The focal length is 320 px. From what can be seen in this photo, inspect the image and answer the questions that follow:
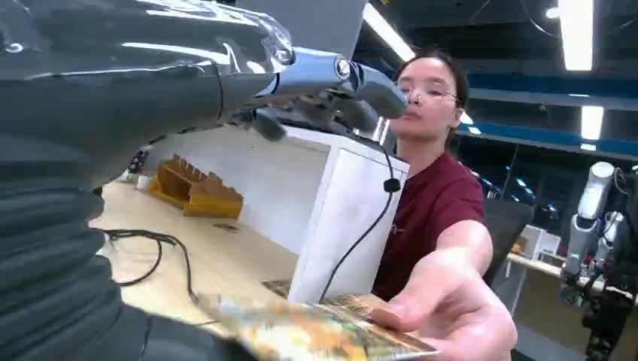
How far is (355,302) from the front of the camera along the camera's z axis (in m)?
0.517

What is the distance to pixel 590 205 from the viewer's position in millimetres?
1496

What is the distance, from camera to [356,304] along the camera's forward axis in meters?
0.508

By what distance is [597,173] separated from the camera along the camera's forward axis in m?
1.500

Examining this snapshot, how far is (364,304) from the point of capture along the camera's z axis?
1.716 ft

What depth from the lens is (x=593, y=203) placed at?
1.490 meters

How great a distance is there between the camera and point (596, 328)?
1.507 metres
